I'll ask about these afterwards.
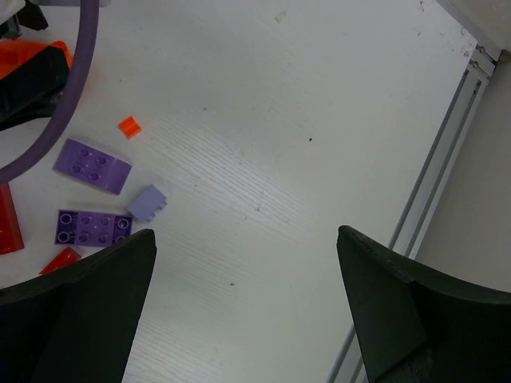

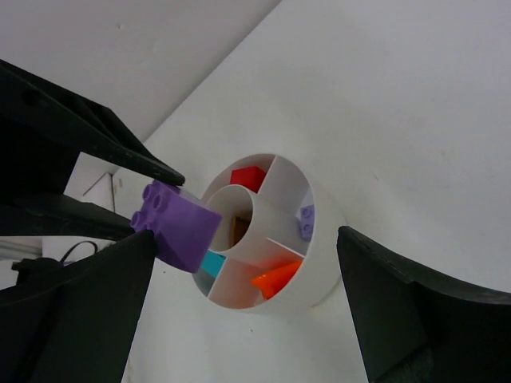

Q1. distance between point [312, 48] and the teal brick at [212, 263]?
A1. 342mm

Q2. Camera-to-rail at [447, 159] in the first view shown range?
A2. 463mm

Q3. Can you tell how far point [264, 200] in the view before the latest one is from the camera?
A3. 357mm

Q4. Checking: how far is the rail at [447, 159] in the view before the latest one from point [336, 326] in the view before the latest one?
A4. 292mm

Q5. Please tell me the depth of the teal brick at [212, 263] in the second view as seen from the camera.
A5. 296mm

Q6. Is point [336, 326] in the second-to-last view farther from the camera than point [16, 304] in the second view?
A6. yes

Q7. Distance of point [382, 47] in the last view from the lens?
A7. 385mm

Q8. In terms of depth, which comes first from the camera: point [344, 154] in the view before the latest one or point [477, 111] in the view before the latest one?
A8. point [344, 154] in the view before the latest one

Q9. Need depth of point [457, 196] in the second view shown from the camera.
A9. 277mm

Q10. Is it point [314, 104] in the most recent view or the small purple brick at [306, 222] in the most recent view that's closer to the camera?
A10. the small purple brick at [306, 222] in the most recent view

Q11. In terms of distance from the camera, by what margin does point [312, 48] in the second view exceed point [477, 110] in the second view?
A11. 165mm

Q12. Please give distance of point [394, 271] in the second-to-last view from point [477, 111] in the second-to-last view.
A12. 526mm

